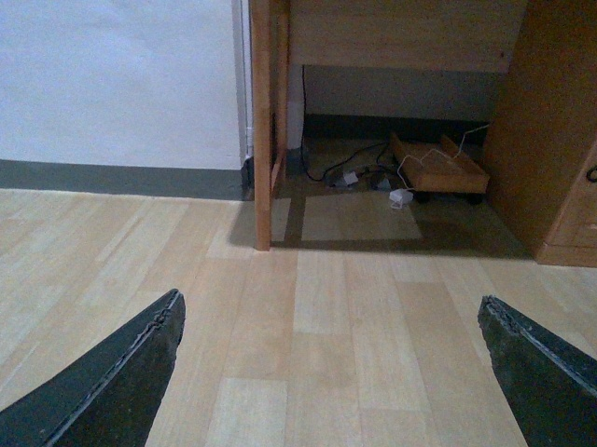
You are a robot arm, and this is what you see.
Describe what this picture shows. A pale wood floor stretches toward a wooden desk with cables and a small wheeled platform beneath it, with two dark gripper fingers in the foreground.
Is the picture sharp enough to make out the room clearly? Yes, the room is in reasonably clear focus.
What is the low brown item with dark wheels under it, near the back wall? A small wooden platform on wheels
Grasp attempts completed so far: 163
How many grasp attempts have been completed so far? So far, 163 grasp attempts have been completed.
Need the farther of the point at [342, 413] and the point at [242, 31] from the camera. point at [242, 31]
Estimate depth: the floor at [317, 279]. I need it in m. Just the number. 0.917
